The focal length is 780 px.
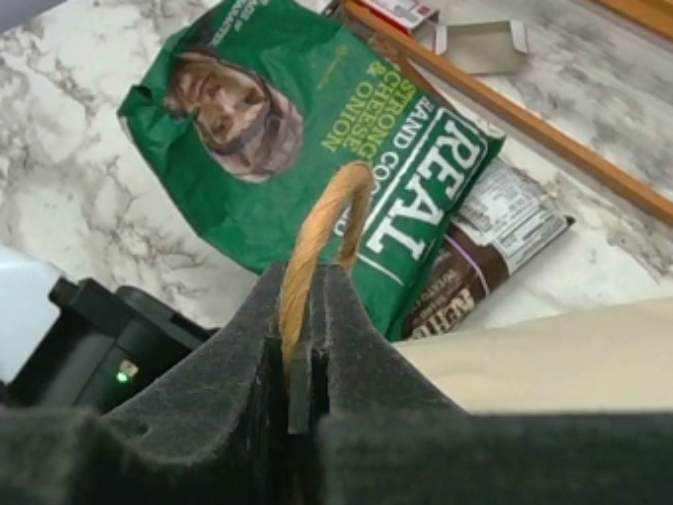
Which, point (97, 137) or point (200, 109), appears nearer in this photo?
point (200, 109)

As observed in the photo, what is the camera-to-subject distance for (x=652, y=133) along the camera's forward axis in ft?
2.033

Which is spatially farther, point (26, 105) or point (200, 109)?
point (26, 105)

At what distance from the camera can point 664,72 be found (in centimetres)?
65.2

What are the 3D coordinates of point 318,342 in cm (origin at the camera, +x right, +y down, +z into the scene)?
(-0.2, 1.1, 10.2)

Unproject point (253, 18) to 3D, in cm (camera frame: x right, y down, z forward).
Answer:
(-5.8, -16.3, 52.9)

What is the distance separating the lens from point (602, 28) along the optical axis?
0.690 metres

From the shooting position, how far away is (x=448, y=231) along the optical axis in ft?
1.747

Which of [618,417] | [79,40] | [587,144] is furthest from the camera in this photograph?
[79,40]

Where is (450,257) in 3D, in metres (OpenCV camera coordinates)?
(0.077, 0.003, 0.525)

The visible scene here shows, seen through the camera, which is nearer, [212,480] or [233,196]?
[212,480]

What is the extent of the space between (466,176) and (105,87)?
380 mm

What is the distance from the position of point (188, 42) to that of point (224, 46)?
0.084ft

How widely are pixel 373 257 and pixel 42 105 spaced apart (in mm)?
406

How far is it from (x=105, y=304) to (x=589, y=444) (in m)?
0.299

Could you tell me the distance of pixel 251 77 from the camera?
53.4 cm

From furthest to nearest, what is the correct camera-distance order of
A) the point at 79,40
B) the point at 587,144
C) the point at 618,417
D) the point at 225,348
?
1. the point at 79,40
2. the point at 587,144
3. the point at 225,348
4. the point at 618,417

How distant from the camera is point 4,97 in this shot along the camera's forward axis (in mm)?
738

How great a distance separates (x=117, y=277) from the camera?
0.607 metres

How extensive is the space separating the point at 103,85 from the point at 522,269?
16.84 inches

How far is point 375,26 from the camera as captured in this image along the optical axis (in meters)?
0.694

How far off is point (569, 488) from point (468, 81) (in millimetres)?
637

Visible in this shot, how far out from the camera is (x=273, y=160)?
53.4cm
